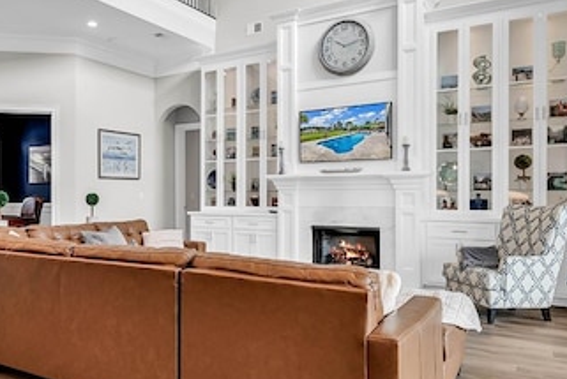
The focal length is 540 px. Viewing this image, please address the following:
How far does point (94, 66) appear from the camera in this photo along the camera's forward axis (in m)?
7.40

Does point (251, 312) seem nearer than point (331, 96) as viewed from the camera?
Yes

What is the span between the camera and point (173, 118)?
8985 mm

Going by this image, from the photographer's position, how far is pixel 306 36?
6543mm

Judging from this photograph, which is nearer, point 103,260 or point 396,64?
point 103,260

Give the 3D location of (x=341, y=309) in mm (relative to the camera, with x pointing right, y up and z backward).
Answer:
(201, -445, -2053)

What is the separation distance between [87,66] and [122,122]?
3.40 feet

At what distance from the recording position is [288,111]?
6.63 metres

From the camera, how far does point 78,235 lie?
460cm

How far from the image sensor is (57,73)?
23.0 ft

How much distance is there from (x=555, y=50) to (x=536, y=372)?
348cm

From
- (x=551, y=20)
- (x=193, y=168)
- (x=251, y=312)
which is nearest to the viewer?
(x=251, y=312)

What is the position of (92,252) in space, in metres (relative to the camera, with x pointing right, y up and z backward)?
(-0.99, -0.33, -2.65)

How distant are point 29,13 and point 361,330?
225 inches

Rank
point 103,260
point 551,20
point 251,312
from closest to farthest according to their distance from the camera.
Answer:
point 251,312, point 103,260, point 551,20

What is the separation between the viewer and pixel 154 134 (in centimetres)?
855

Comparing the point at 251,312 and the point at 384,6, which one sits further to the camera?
the point at 384,6

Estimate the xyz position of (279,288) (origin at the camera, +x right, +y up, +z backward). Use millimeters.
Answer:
(-25, -392, -2151)

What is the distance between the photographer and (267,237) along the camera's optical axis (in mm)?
7027

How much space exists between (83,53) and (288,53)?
2.89 meters

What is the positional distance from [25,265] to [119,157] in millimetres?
5208

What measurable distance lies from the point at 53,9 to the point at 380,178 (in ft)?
13.6

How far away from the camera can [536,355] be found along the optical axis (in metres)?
4.08
